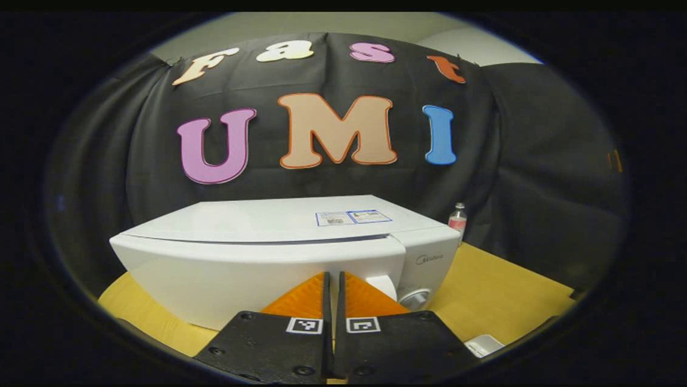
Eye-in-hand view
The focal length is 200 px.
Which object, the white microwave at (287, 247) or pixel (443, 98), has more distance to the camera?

Pixel (443, 98), it's more distant.

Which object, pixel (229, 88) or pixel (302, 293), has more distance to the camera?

Pixel (229, 88), it's more distant.

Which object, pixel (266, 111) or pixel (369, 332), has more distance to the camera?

Pixel (266, 111), it's more distant.

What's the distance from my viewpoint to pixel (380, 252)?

Depth: 14.4 cm.

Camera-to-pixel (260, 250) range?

The depth is 13.6 cm.

